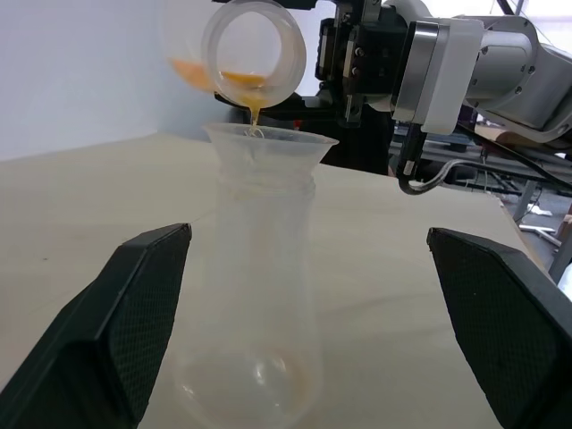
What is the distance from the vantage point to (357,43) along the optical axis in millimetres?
176

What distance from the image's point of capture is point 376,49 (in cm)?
18.0

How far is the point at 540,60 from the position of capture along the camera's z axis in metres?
0.197

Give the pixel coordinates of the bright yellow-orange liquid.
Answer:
(240, 81)

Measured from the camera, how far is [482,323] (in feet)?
0.244

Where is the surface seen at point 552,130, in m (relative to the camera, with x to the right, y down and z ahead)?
(0.170, -0.055, 0.221)

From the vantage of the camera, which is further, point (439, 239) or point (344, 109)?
point (344, 109)

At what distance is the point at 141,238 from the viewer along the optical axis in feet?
0.268

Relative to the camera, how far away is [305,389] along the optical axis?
8.41 inches

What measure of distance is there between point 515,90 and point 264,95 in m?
0.146

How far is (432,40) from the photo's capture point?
0.559 ft

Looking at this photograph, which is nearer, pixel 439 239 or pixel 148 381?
pixel 148 381

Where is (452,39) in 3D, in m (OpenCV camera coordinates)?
(0.077, -0.082, 0.160)

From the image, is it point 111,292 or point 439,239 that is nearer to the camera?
point 111,292

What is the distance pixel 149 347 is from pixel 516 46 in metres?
0.226

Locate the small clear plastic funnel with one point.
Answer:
[269,152]

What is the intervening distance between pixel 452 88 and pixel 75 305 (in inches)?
7.60

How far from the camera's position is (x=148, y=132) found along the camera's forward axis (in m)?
0.798

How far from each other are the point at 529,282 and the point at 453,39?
0.138m
